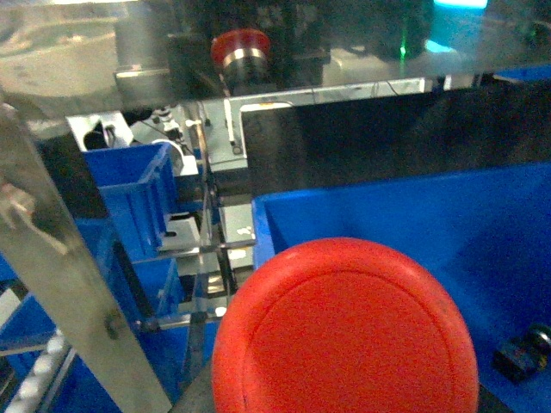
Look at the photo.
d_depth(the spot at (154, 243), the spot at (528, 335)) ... 27.5 centimetres
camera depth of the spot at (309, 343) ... 6.8 centimetres
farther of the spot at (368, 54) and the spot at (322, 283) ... the spot at (368, 54)
